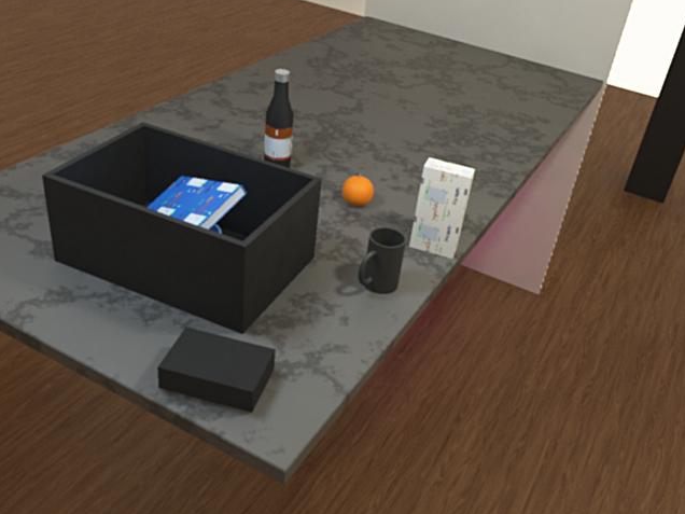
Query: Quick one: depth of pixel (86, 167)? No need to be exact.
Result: Approximately 4 feet.
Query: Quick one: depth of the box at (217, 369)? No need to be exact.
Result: Approximately 3 feet.
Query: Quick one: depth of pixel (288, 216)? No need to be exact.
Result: Approximately 4 feet.
